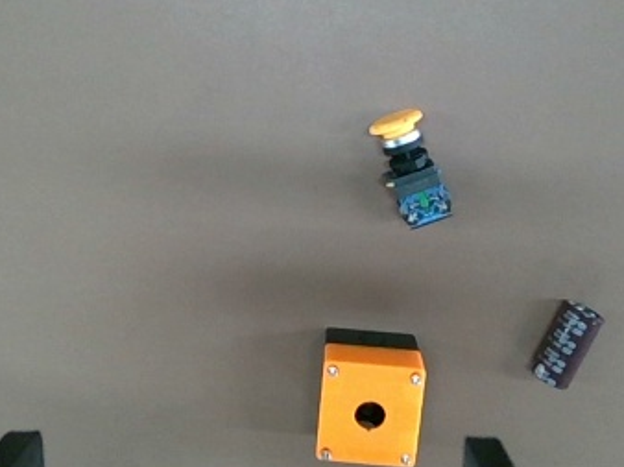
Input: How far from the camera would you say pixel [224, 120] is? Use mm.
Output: Approximately 527 millimeters
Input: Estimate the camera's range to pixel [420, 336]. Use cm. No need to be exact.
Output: Approximately 57 centimeters
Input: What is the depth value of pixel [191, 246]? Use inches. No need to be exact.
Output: Approximately 22 inches
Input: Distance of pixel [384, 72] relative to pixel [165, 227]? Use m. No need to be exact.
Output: Approximately 0.20 meters
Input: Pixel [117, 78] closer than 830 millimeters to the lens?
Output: Yes
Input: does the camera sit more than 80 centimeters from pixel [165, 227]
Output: No
